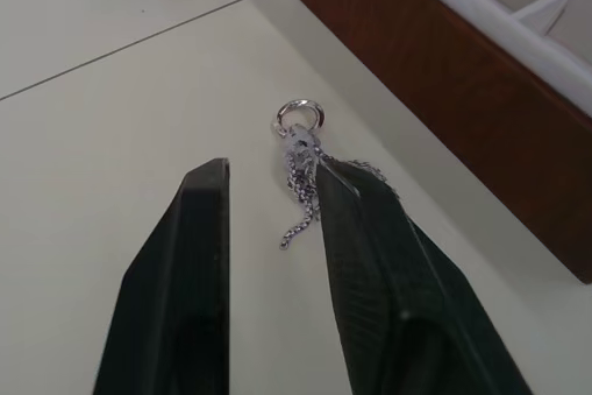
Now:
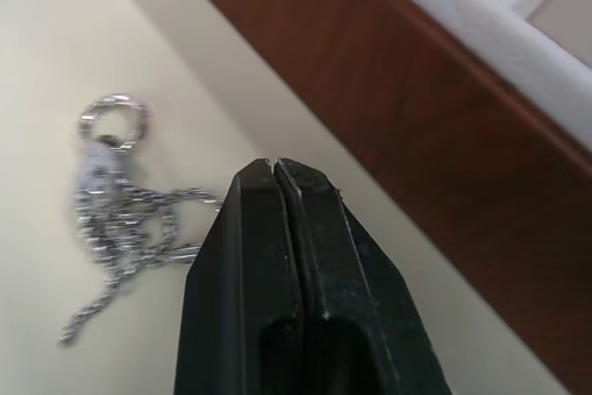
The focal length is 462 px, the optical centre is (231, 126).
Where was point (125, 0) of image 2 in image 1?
[289, 38]
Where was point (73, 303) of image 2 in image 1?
[286, 224]
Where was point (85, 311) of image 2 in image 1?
[295, 229]
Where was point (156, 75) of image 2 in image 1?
[319, 87]
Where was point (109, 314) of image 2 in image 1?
[310, 231]
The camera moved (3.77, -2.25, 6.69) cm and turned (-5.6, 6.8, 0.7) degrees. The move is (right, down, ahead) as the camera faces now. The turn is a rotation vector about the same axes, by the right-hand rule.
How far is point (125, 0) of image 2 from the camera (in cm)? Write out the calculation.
In image 1: (289, 38)
Lens distortion: small
With the camera's turn undone = (289, 38) rotated by (5.6, -6.8, -0.7) degrees = (233, -9)
Shift in x = 233 − 125 = 108 px
Pixels from centre = 233 − 231 = 2 px
Depth = (focal length × move right − pixels from centre × move ahead) / shift = (462 × 3.77 − 2 × 6.69) / 108 = (1741.74 − 13.38) / 108 = 1728.36 / 108 = 16.0 cm
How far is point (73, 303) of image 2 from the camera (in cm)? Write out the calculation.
In image 1: (286, 224)
Lens distortion: small
With the camera's turn undone = (286, 224) rotated by (5.6, -6.8, -0.7) degrees = (231, 177)
Shift in x = 231 − 73 = 158 px
Pixels from centre = 231 − 231 = 0 px
Depth = (focal length × move right − pixels from centre × move ahead) / shift = (462 × 3.77 − 0 × 6.69) / 158 = (1741.74 − 0) / 158 = 1741.74 / 158 = 11.0 cm
